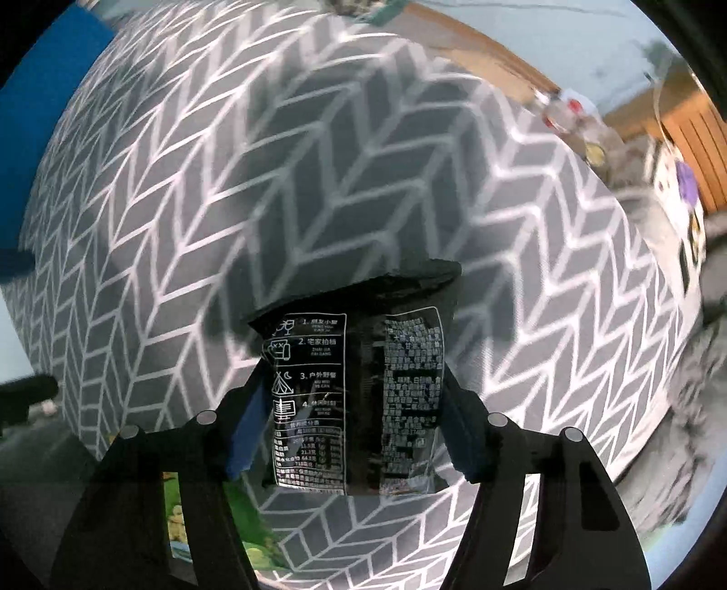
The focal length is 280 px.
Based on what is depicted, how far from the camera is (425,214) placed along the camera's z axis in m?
0.115

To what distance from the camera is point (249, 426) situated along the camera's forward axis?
0.077 meters

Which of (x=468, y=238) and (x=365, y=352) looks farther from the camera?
(x=468, y=238)

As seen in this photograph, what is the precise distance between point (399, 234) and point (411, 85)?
3.15 inches

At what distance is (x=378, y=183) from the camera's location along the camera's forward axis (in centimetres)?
11.4

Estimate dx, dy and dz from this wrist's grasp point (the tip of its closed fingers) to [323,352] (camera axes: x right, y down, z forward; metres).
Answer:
(-0.011, -0.017, -0.036)

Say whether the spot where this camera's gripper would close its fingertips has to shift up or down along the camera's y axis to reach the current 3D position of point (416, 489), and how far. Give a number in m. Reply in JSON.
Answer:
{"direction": "down", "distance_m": 0.039}

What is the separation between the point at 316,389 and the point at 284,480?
42mm

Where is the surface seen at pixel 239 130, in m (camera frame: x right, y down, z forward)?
(-0.056, -0.081, 0.114)

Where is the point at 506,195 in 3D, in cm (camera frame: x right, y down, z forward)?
(7.3, -4.7, 11.2)

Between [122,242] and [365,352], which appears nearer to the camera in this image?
[365,352]

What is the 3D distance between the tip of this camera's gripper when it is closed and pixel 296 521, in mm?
111

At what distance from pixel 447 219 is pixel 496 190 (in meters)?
0.030

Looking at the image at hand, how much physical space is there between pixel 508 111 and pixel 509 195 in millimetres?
50

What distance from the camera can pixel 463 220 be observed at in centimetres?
11.4

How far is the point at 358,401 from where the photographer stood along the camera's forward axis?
0.295 feet

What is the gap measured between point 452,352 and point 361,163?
93 mm

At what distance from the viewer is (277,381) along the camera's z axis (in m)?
0.093

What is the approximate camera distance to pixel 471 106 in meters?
0.108

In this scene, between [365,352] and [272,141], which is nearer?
[365,352]

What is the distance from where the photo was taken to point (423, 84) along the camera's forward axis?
4.26 inches

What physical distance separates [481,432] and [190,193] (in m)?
0.157

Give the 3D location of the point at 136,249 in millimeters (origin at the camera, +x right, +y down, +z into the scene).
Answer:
(-120, -25, 121)

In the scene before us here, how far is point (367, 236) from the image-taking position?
0.382 ft

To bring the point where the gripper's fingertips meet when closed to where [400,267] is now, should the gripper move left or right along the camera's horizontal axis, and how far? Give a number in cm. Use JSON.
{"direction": "right", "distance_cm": 2.0}
